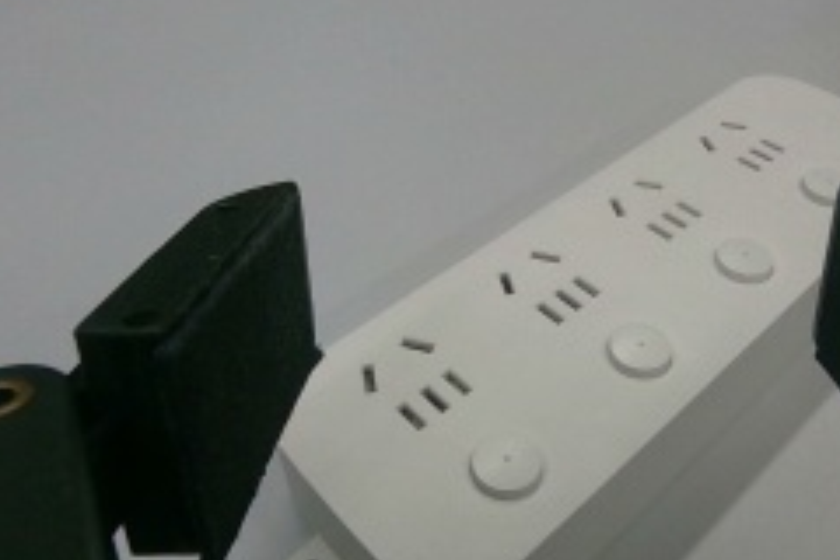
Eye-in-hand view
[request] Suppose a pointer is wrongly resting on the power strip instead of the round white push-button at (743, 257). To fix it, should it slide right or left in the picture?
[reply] right
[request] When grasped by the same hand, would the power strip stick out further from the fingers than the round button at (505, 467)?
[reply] yes
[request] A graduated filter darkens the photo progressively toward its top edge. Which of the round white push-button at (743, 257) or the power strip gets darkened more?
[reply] the round white push-button
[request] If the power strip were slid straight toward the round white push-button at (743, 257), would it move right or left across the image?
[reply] right
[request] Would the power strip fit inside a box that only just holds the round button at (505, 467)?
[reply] no
